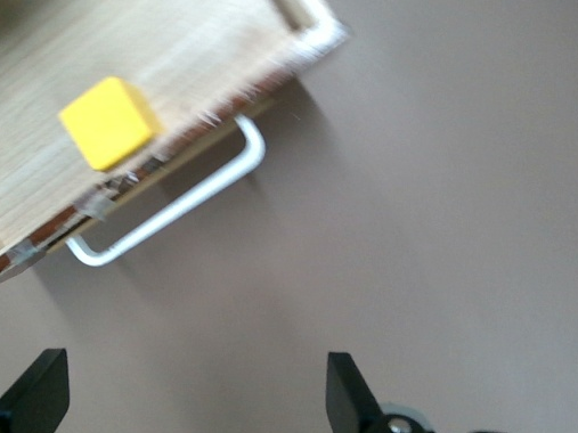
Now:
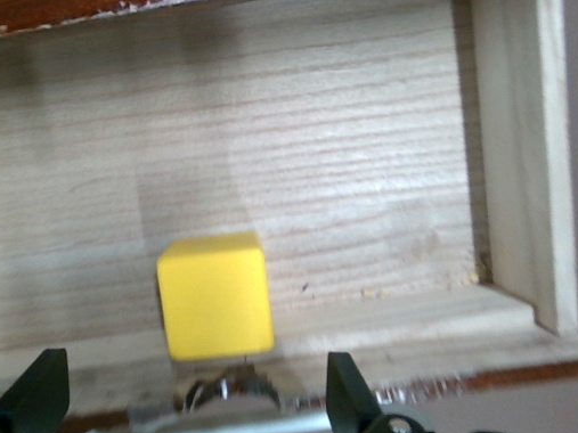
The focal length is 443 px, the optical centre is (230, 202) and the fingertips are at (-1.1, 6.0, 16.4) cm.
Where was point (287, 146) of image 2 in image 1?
[130, 22]
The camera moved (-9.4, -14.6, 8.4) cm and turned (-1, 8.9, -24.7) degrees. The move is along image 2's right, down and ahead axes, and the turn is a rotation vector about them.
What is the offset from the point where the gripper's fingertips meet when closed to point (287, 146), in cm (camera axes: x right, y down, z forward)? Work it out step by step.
Same point in image 1: (130, 22)
Lens distortion: small
With the camera's turn undone = (130, 22) rotated by (1, -8.9, 24.7) degrees = (147, -35)
Disparity in y = -35 − 146 = -181 px
Pixels from centre = -35 − 202 = -237 px
Depth = (focal length × move down − pixels from centre × move ahead) ÷ disparity = (443 × (-14.6) − (-237) × 8.4) ÷ (-181) = (-6467.8 − (-1990.8)) ÷ (-181) = -4477 ÷ (-181) = 24.7 cm
Right of the camera = (x − centre x) × depth ÷ focal length = (287 − 230) × 24.7 ÷ 443 = 3.2 cm
Down from the camera = (y − centre y) × depth ÷ focal length = (146 − 202) × 24.7 ÷ 443 = -3.1 cm
Offset = (right, down, depth) − fingertips = (3.2, -3.1, 24.7) − (-1.1, 6.0, 16.4) = (4.3, -9.1, 8.3) cm
If I closed now, would that point be between the fingertips? no
